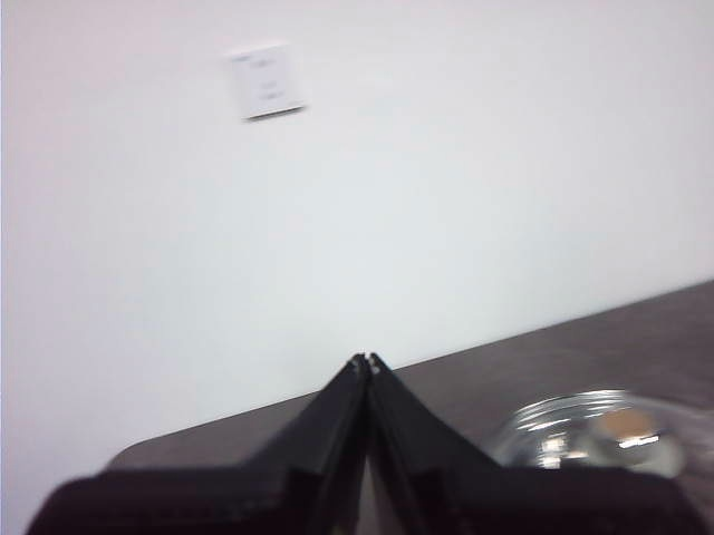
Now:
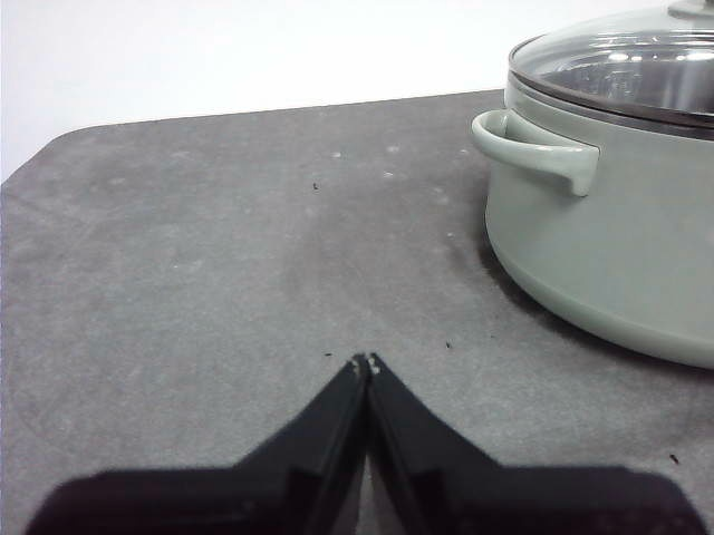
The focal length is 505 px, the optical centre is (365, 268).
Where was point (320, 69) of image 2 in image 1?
[325, 356]
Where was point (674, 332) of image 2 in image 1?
out of view
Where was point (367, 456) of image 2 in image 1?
on the gripper
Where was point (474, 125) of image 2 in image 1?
out of view
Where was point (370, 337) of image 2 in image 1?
out of view
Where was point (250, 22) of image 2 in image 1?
[266, 337]
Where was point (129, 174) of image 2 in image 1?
hidden
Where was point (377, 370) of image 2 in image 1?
on the gripper
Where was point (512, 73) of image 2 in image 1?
hidden
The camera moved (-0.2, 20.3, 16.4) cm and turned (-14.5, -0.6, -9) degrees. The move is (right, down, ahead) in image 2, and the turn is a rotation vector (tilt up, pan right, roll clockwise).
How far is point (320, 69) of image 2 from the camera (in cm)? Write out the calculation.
In image 1: (325, 356)
Lens distortion: small
With the camera's turn undone = (325, 356) rotated by (14.5, 0.6, 9) degrees = (328, 221)
Disparity in y = 221 - 69 = 152 px
Pixels from centre = 221 - 268 = -47 px
Depth = (focal length * move down - pixels from centre * move ahead) / disparity = (505 * 20.3 - (-47) * 16.4) / 152 = (10251.5 - (-770.8)) / 152 = 11022.3 / 152 = 72.5 cm
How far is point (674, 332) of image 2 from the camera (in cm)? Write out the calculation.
In image 1: out of view, so can't triangulate
Estimated depth ≈ 24.8 cm
